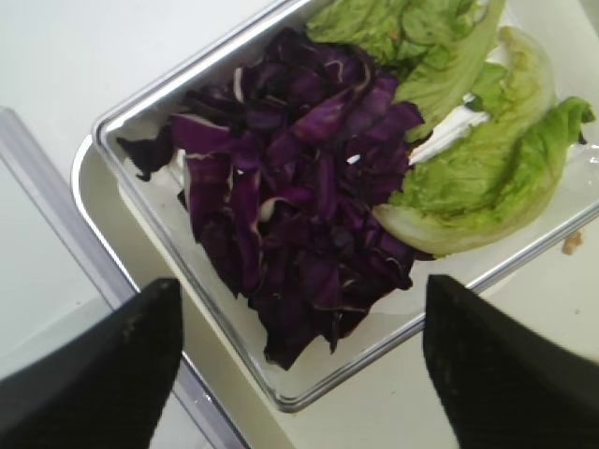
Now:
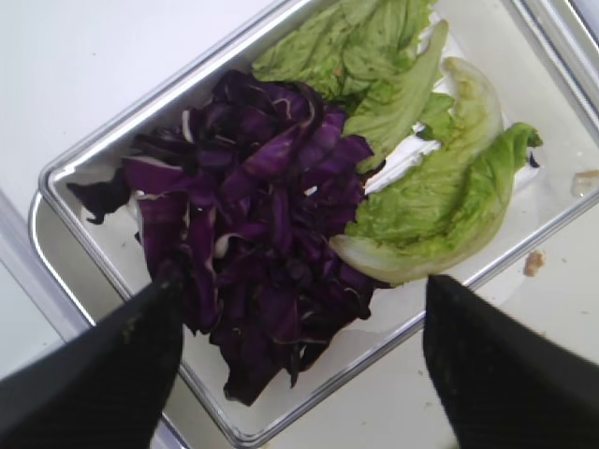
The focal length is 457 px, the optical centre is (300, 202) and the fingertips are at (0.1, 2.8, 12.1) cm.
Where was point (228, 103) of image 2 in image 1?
[280, 62]
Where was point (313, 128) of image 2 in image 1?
[365, 92]
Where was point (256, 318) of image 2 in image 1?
[296, 284]
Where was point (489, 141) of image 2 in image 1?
[541, 115]
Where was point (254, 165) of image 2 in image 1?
[303, 129]
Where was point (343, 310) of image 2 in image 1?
[381, 280]
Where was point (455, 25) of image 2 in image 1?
out of view
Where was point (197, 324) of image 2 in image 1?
[240, 286]
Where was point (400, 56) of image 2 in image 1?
[458, 22]
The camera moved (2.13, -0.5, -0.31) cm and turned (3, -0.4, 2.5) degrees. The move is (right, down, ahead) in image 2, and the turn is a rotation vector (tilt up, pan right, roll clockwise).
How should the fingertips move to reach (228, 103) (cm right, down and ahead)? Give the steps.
Match in image 1: (280, 62)
Lens distortion: small
Corrected for the turn = (280, 62) rotated by (-3, 0.4, -2.5) degrees = (278, 89)
Shift in x = 278 - 228 = 50 px
Pixels from centre = 278 - 300 = -22 px
Depth = (focal length × move right - pixels from centre × move ahead) / shift = (457 × 2.13 - (-22) × (-0.31)) / 50 = (973.41 - 6.82) / 50 = 966.59 / 50 = 19.3 cm
Right of the camera = (x - centre x) × depth / focal length = (228 - 300) × 19.3 / 457 = -3.0 cm
Down from the camera = (y - centre y) × depth / focal length = (103 - 202) × 19.3 / 457 = -4.2 cm
From the fingertips = (right, down, depth) - fingertips = (-3.0, -4.2, 19.3) - (0.1, 2.8, 12.1) = (-3.1, -7.0, 7.2) cm
Would the fingertips close on that exact spot? no
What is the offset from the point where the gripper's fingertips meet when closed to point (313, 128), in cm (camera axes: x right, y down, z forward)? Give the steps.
Match in image 1: (365, 92)
Lens distortion: small
Corrected for the turn = (365, 92) rotated by (-3, 0.4, -2.5) degrees = (363, 114)
Shift in x = 363 - 313 = 50 px
Pixels from centre = 363 - 300 = 63 px
Depth = (focal length × move right - pixels from centre × move ahead) / shift = (457 × 2.13 - 63 × (-0.31)) / 50 = (973.41 - (-19.53)) / 50 = 992.94 / 50 = 19.9 cm
Right of the camera = (x - centre x) × depth / focal length = (313 - 300) × 19.9 / 457 = 0.6 cm
Down from the camera = (y - centre y) × depth / focal length = (128 - 202) × 19.9 / 457 = -3.2 cm
From the fingertips = (right, down, depth) - fingertips = (0.6, -3.2, 19.9) - (0.1, 2.8, 12.1) = (0.5, -6.0, 7.8) cm
Would the fingertips close on that exact spot? no
